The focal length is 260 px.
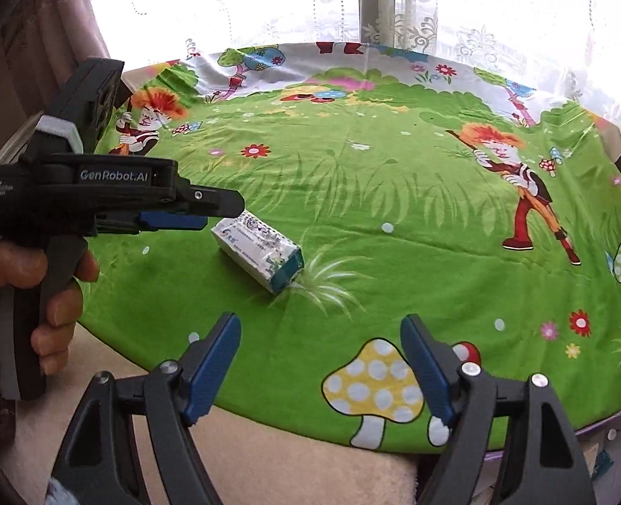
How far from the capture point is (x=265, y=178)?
0.263 m

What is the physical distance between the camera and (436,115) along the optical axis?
13.07 inches

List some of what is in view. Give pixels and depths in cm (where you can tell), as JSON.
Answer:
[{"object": "purple box", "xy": [613, 438]}, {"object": "sheet", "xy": [401, 235], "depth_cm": 20.5}]

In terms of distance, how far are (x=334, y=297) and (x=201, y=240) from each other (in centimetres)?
13.1

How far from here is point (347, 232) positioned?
0.213 m

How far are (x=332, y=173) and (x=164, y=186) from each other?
184 millimetres

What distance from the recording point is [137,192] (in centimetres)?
9.7

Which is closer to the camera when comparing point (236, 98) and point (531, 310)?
point (531, 310)

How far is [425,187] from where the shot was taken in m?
0.236

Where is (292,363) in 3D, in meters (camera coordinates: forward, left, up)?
(0.158, 0.012, -0.072)

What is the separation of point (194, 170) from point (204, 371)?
0.277 m

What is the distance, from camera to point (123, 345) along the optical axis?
169 mm

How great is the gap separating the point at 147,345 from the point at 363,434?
0.561 feet

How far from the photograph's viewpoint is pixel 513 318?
0.151 m

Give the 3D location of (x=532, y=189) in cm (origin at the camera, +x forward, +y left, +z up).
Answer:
(22.6, -27.3, 7.5)

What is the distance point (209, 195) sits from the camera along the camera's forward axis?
0.146m

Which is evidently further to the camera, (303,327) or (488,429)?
(303,327)

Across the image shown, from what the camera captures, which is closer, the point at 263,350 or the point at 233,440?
the point at 233,440
